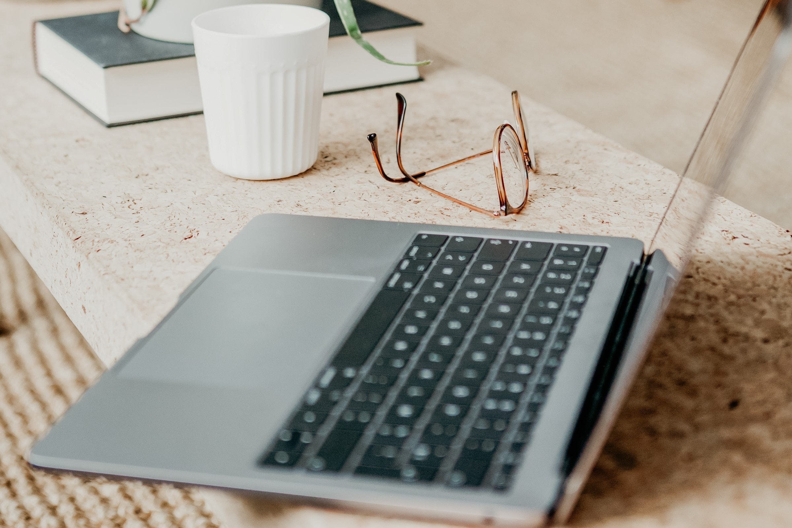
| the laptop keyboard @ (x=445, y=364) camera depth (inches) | 25.5 |
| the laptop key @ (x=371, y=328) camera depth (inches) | 27.1 |
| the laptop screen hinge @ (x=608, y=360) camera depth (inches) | 25.9 |
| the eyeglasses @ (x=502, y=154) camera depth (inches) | 36.7 |
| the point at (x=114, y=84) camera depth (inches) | 40.3 |
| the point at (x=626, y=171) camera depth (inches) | 38.0 |
